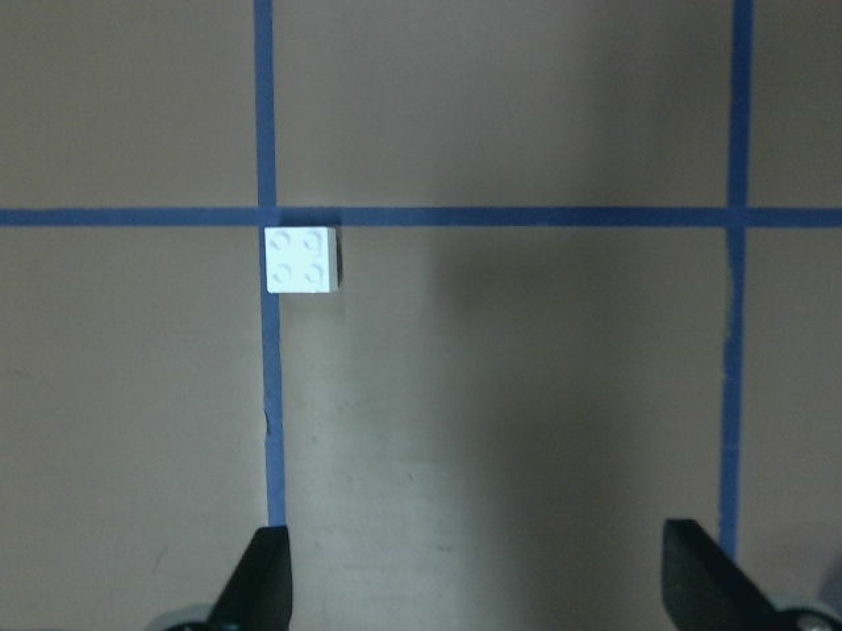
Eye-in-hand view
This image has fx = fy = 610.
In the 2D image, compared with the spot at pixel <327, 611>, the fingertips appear higher.
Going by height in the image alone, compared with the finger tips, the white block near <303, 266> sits higher.
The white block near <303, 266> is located 17.8 cm from the end effector's fingertips.
